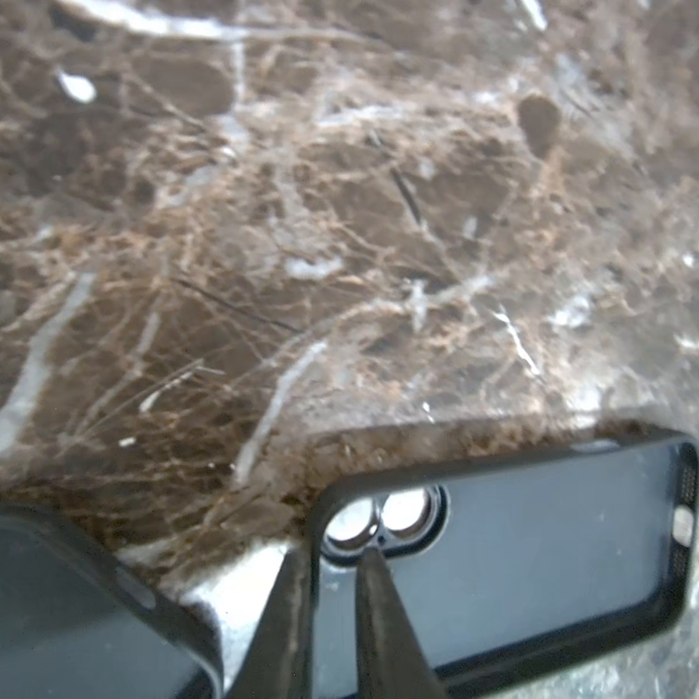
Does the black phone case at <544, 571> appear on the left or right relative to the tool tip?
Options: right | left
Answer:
right
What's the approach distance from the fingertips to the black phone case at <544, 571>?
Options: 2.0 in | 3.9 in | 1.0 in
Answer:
1.0 in
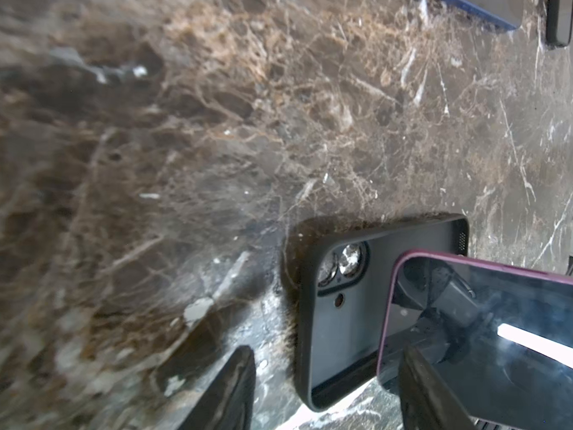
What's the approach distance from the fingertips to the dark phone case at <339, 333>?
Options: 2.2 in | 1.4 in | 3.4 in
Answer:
1.4 in
